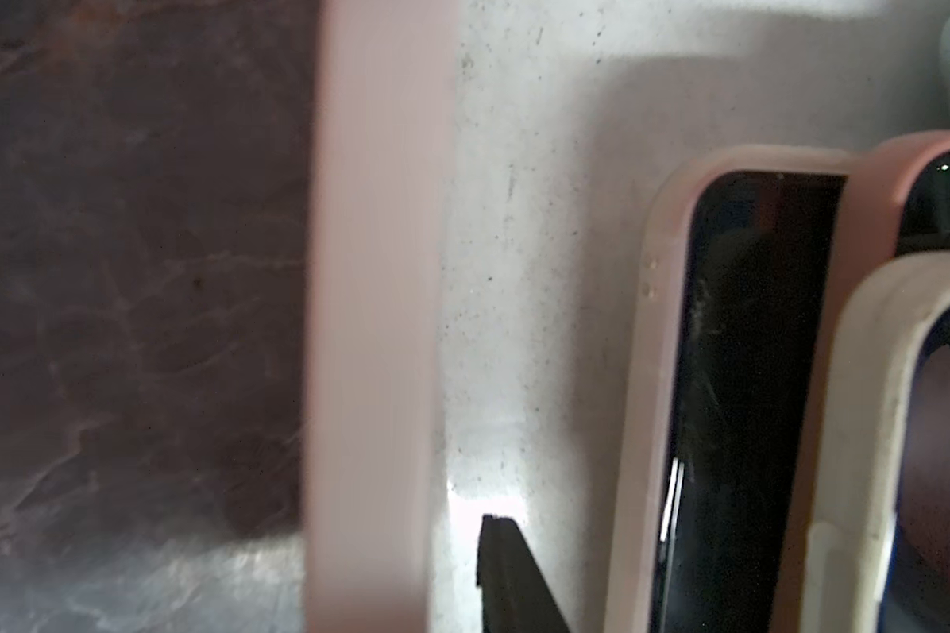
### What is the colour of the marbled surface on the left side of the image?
The marbled surface is dark greyish brown.

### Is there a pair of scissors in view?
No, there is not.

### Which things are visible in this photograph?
Several phone-like objects in cases, a pale strip beside a dark marbled surface, a light speckled surface and a dark pointed gripper tip are visible.

### How far ahead of the fingertips is the pale-cased phone at (745,430), measured along the gripper's pointing direction, in m?
0.011

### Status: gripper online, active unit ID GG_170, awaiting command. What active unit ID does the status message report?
GG_170

